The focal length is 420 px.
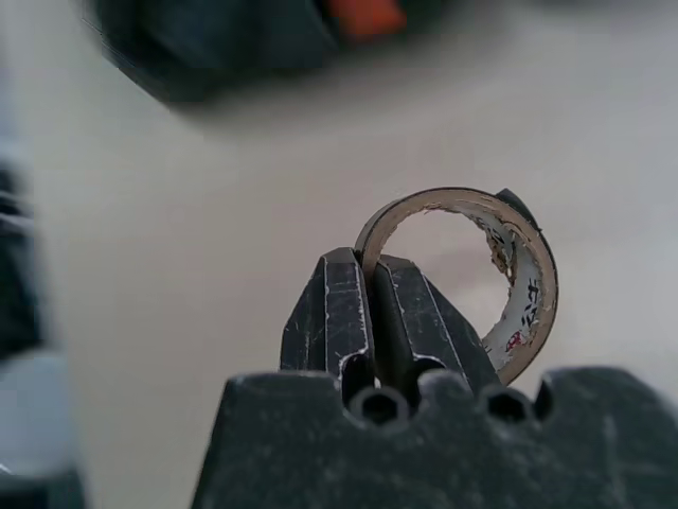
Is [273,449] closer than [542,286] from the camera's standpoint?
Yes

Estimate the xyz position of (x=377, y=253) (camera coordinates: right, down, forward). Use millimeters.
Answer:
(9, 2, 94)

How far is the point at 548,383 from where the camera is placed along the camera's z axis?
60mm

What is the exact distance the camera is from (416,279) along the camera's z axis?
8.3 cm

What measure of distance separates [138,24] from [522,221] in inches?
5.79

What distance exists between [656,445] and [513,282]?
72 mm

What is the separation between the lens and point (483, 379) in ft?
0.20

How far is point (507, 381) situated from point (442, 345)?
0.05 metres

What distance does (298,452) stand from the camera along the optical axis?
4.9cm

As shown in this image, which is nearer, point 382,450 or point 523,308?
point 382,450

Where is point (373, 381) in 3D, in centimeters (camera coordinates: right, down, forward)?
(0.6, 2.1, 6.5)

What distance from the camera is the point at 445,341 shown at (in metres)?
0.07

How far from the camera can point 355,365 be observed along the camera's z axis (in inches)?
2.46

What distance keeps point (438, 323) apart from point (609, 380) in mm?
25

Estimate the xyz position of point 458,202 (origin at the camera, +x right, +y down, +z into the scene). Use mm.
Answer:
(30, -11, 103)

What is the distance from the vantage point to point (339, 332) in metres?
0.07

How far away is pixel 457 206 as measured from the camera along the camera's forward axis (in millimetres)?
109

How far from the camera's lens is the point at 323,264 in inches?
3.46

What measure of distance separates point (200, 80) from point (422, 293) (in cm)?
12.2

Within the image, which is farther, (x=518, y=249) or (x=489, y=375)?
(x=518, y=249)

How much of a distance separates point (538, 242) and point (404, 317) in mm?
53
